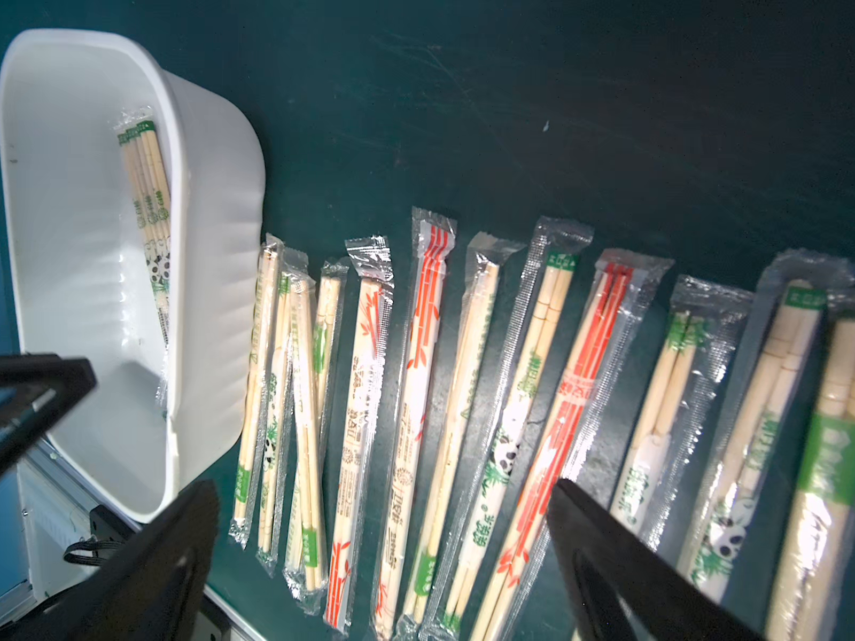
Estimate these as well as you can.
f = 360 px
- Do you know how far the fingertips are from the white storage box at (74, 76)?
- 27.5 cm
